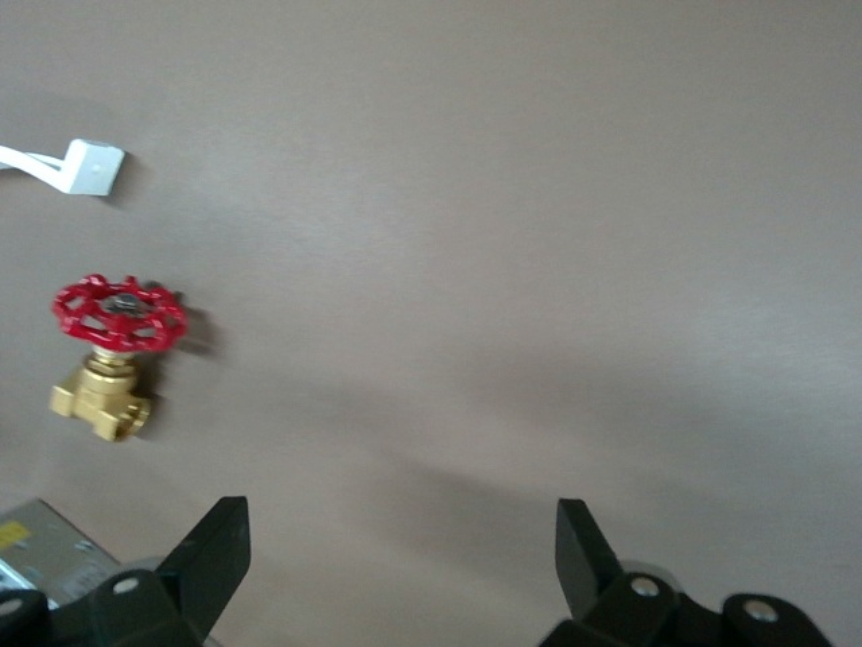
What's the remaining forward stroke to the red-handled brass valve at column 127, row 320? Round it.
6 centimetres
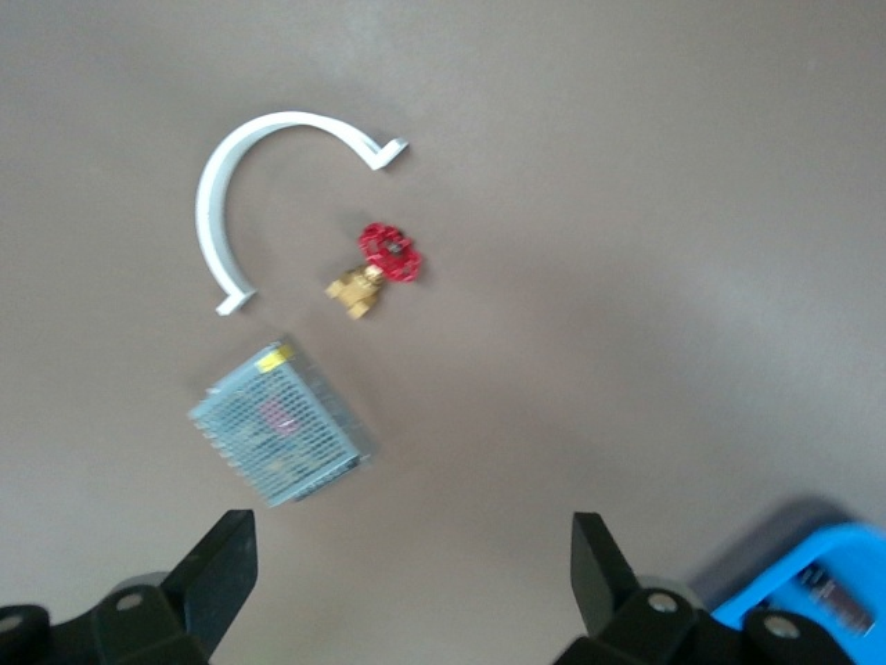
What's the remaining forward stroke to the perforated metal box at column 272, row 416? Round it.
28 centimetres
